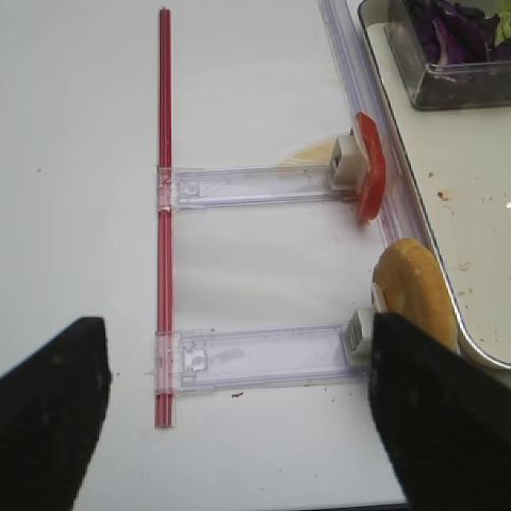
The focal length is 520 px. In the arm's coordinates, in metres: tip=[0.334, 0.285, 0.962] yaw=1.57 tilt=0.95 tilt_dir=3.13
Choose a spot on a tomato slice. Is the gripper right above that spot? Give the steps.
Tomato slice: at (371, 192)
Going straight down, the gripper lands at: (232, 480)
Gap right in the picture ≈ 0.093 m
Gap up in the picture ≈ 0.168 m
Picture right, in the arm's axes = (cos(yaw), sin(yaw)) = (cos(1.57), sin(1.57)) = (0.001, 1.000)
Picture up, in the arm's axes = (-sin(yaw), cos(yaw)) = (-1.000, 0.001)
Move = gap right × picture right + gap up × picture up = 0.093 × (0.001, 1.000) + 0.168 × (-1.000, 0.001) = (-0.168, 0.093) m
Goal = tip + move = (0.334, 0.285) + (-0.168, 0.093) = (0.166, 0.378) m
Distance to move = √((-0.168)² + 0.093²) = 0.192 m
Lined up (within 0.02 m)? 0.192 ≥ 0.02, so no
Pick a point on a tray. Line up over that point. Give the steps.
Tray: at (492, 169)
Going straight down, the gripper lands at: (232, 480)
Gap right in the picture ≈ 0.205 m
Gap up in the picture ≈ 0.220 m
Picture right, in the arm's axes = (cos(yaw), sin(yaw)) = (cos(1.57), sin(1.57)) = (0.001, 1.000)
Picture up, in the arm's axes = (-sin(yaw), cos(yaw)) = (-1.000, 0.001)
Move = gap right × picture right + gap up × picture up = 0.205 × (0.001, 1.000) + 0.220 × (-1.000, 0.001) = (-0.220, 0.205) m
Goal = tip + move = (0.334, 0.285) + (-0.220, 0.205) = (0.114, 0.490) m
Distance to move = √((-0.220)² + 0.205²) = 0.301 m
Lined up before moving (within 0.02 m)? 0.301 ≥ 0.02, so no
